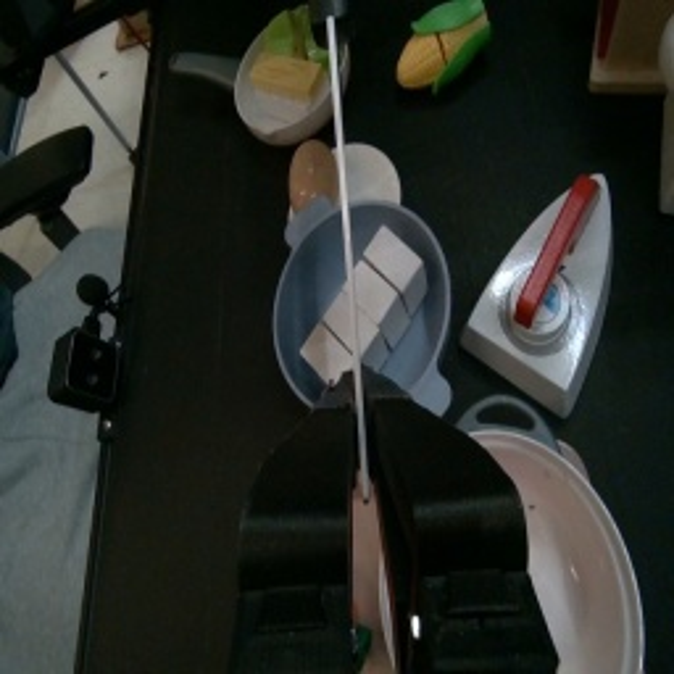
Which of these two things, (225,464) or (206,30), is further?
(206,30)

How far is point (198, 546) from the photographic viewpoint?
32.9 cm

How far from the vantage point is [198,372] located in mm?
384

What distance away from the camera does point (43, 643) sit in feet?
1.33

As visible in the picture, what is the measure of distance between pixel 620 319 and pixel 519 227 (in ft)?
0.28

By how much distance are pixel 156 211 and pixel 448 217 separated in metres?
0.33

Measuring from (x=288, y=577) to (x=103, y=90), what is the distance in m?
1.80

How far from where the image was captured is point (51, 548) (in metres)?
0.44

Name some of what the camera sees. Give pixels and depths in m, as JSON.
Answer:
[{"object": "red-handled iron", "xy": [541, 277], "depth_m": 0.246}, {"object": "yellow-filled bowl", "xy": [290, 67], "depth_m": 0.417}]

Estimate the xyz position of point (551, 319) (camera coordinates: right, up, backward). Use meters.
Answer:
(0.129, 0.007, -0.250)

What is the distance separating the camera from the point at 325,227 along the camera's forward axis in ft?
1.07

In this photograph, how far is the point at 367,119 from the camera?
15.97 inches

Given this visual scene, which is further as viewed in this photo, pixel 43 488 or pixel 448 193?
pixel 43 488

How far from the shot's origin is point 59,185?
0.57m

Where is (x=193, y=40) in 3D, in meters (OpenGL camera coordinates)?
(-0.195, 0.295, -0.547)

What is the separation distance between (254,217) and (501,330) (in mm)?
264

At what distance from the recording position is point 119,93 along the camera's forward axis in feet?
4.82
